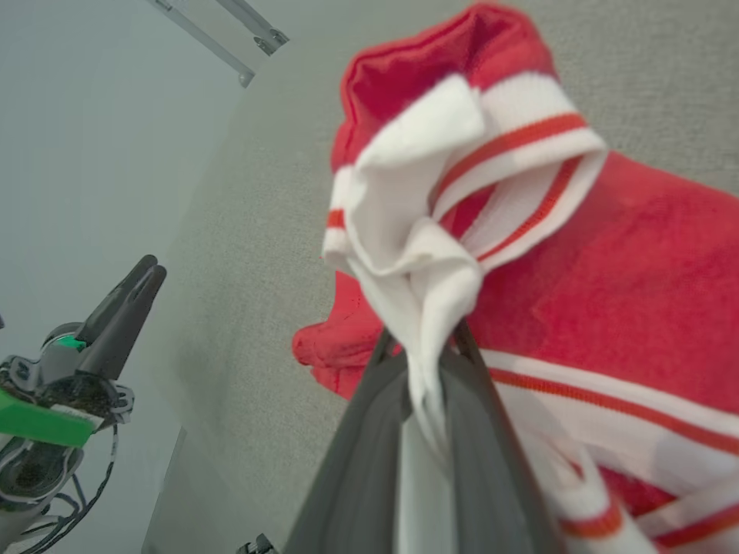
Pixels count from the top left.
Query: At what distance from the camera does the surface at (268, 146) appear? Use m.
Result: 0.384 m.
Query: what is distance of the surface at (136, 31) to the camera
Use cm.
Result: 79.1 cm.
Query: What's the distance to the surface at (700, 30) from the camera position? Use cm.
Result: 15.8 cm.
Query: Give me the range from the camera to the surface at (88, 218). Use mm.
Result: 735 mm.
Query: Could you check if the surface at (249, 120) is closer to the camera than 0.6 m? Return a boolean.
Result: True
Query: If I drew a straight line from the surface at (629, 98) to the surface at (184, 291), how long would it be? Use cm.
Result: 39.9 cm.
